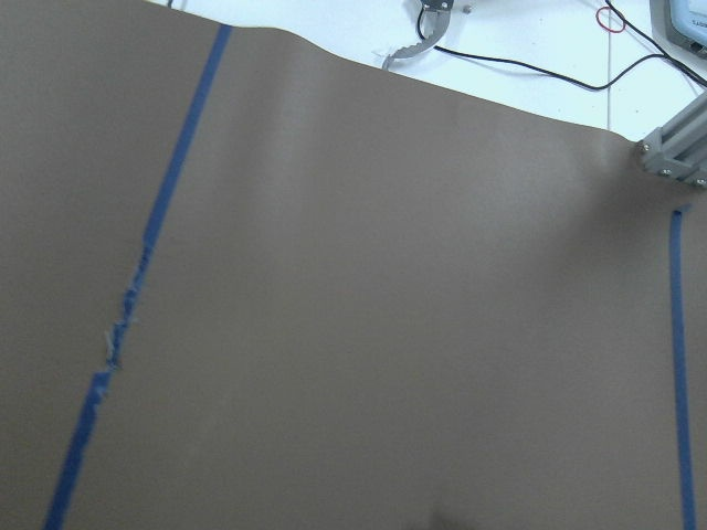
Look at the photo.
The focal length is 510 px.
From where this photo was taken, how far away is pixel x=176, y=486? (Unit: centimeters) Roughly is fine. 34
Camera distance of pixel x=500, y=307? (Unit: centimeters) Roughly is fine. 41
does pixel x=297, y=415 sit closer to the lens than pixel x=185, y=95 does yes
At what distance from the camera does pixel x=135, y=141 appear? (Unit: centimeters) Roughly is fine. 43
Depth of pixel x=256, y=207 from the viewer? (Unit: centimeters) Roughly is fine. 42
i need the depth for pixel x=50, y=195
(Unit: centimeters) Roughly is fine. 41
